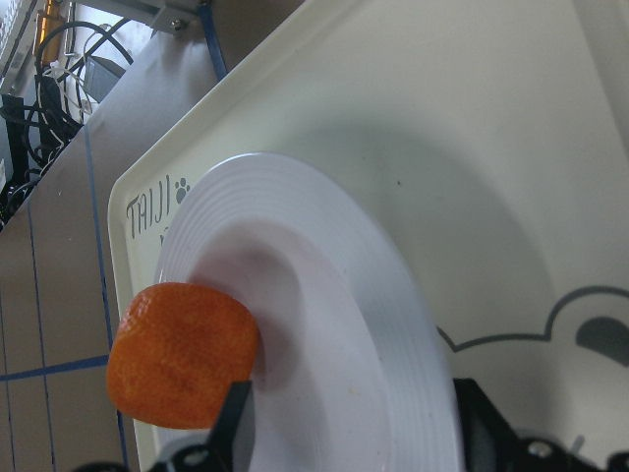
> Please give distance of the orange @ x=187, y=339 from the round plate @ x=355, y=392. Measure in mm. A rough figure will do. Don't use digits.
seventy-seven millimetres
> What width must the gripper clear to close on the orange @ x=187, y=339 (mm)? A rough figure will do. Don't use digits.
sixty-one millimetres
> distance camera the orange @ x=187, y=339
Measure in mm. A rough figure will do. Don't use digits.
one hundred ninety-nine millimetres
